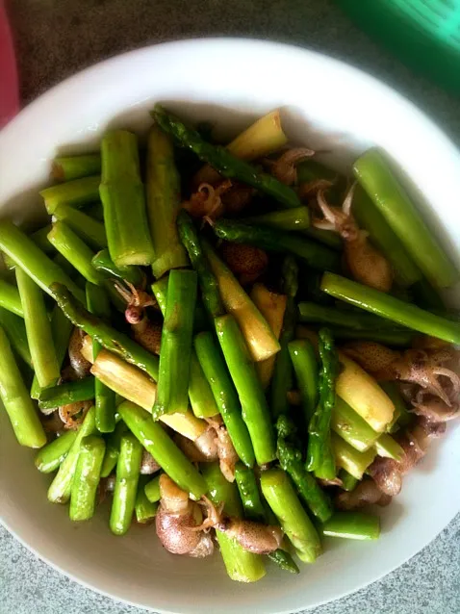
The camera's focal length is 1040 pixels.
Length of the straight line joining the asparagus spear @ (284, 340) and the cooked squid piece @ (355, 243)? -> 1.7 in.
Tell me the distance from the camera to the cooked squid piece @ (355, 243). -> 14.8 in.
Guess the length of the asparagus spear @ (284, 340). -> 2.3 in.
Tell me how long the cooked squid piece @ (355, 243) is, end to end. -> 1.7 in.
